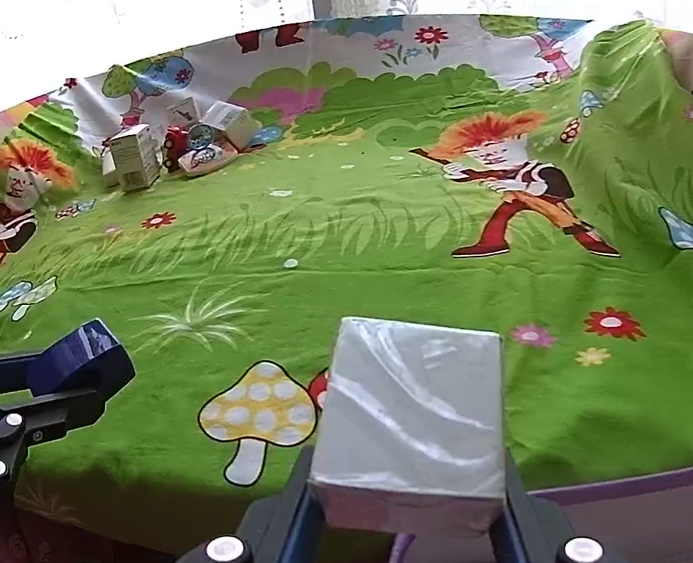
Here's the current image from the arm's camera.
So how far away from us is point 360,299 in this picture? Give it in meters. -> About 0.298m
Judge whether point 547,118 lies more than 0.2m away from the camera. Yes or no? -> Yes
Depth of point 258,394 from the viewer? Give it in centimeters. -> About 24.9cm
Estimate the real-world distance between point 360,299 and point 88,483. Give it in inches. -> About 7.8in
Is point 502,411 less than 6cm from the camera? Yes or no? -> No
